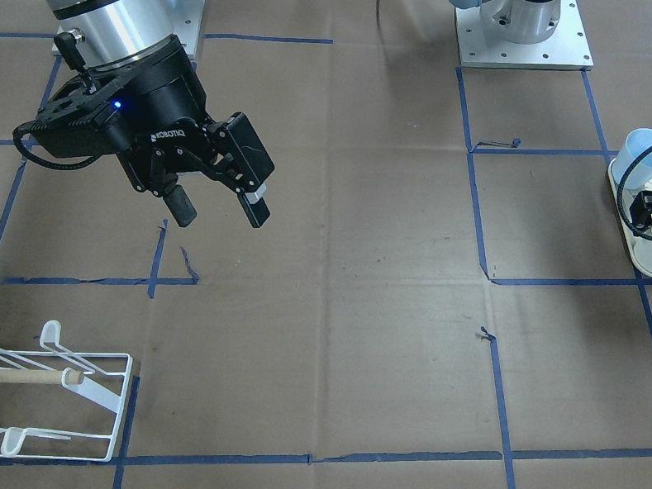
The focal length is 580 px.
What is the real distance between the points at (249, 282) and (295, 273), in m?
0.067
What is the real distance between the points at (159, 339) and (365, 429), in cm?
30.9
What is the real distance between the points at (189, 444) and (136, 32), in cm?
53.9
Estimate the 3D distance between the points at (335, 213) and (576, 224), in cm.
38.8
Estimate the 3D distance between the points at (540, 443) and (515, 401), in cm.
6.0
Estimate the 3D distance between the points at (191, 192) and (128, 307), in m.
0.200
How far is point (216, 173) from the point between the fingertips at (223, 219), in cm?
7.5
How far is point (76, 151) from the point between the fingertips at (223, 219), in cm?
16.1
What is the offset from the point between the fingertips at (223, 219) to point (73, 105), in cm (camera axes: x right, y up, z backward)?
-7.0, 8.6, 14.2
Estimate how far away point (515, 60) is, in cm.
108.3
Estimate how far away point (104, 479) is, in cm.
70.9
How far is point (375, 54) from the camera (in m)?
1.087
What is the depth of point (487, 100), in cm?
103.9
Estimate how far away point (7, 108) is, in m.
0.986
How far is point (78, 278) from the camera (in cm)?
83.7
